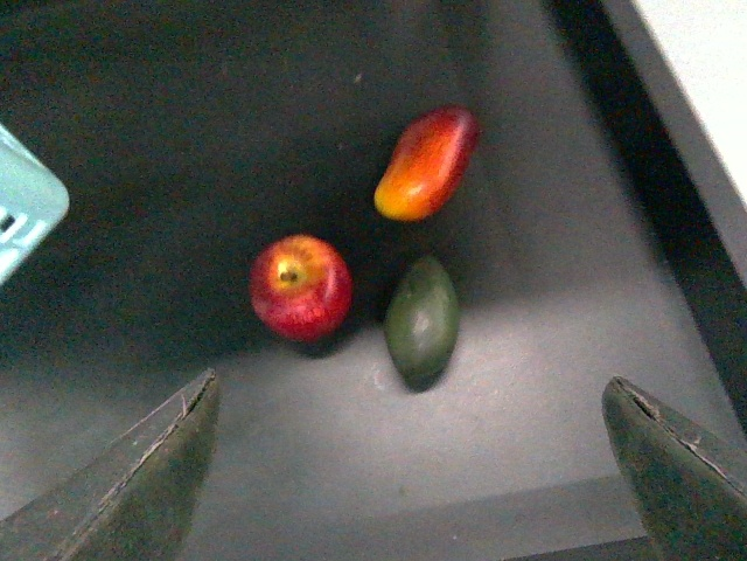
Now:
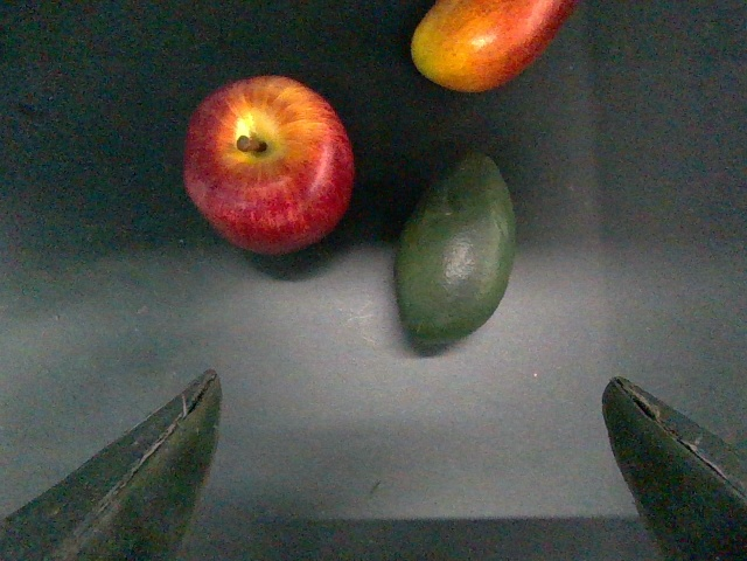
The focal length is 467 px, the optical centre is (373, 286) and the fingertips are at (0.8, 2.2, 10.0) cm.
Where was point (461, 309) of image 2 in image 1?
[427, 350]
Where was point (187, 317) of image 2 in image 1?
[259, 394]
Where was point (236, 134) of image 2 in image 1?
[279, 272]
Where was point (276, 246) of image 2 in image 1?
[309, 333]
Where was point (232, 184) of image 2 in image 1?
[280, 300]
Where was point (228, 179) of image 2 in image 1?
[277, 298]
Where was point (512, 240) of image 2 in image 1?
[454, 303]
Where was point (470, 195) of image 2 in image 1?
[421, 281]
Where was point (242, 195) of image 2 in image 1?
[286, 306]
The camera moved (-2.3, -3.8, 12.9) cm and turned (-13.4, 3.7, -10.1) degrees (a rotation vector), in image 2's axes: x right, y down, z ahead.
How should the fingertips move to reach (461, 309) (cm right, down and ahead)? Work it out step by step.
Same point in image 1: (427, 350)
Lens distortion: small
Without the rotation = (427, 350) rotated by (13.4, -3.7, 10.1) degrees = (394, 246)
Disparity in x = 394 - 461 = -67 px
Pixels from centre = 394 - 373 = 21 px
Depth = (focal length * move right - pixels from centre * move ahead) / disparity = (467 * (-2.3) - 21 * 12.9) / (-67) = (-1074.1 - 270.9) / (-67) = -1345 / (-67) = 20.1 cm
Right of the camera = (x - centre x) * depth / focal length = (461 - 373) * 20.1 / 467 = 3.8 cm
Down from the camera = (y - centre y) * depth / focal length = (309 - 286) * 20.1 / 467 = 1.0 cm
From the fingertips = (right, down, depth) - fingertips = (3.8, 1.0, 20.1) - (0.8, 2.2, 10.0) = (3.0, -1.2, 10.1) cm
Between the fingers? no
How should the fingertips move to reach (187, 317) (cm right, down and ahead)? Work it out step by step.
Same point in image 1: (259, 394)
Lens distortion: small
Without the rotation = (259, 394) rotated by (13.4, -3.7, 10.1) degrees = (222, 260)
Disparity in y = 260 - 317 = -57 px
Pixels from centre = 260 - 286 = -26 px
Depth = (focal length * move down - pixels from centre * move ahead) / disparity = (467 * (-3.8) - (-26) * 12.9) / (-57) = (-1774.6 - (-335.4)) / (-57) = -1439.2 / (-57) = 25.2 cm
Right of the camera = (x - centre x) * depth / focal length = (187 - 373) * 25.2 / 467 = -10.0 cm
Down from the camera = (y - centre y) * depth / focal length = (317 - 286) * 25.2 / 467 = 1.7 cm
From the fingertips = (right, down, depth) - fingertips = (-10.0, 1.7, 25.2) - (0.8, 2.2, 10.0) = (-10.8, -0.5, 15.2) cm
Between the fingers? no
